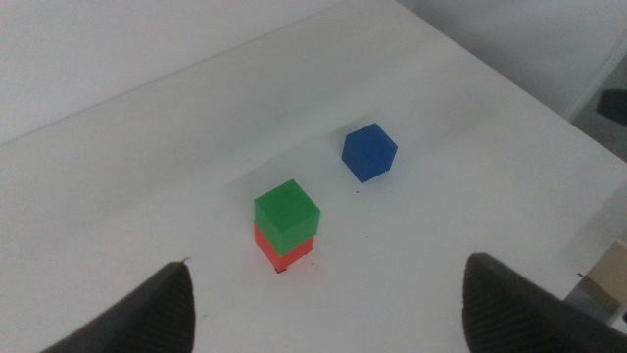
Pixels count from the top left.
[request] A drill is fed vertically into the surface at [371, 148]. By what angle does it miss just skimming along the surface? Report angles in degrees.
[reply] approximately 87 deg
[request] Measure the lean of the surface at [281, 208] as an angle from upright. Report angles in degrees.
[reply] approximately 82 deg
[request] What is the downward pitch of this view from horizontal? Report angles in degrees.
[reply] approximately 55 deg
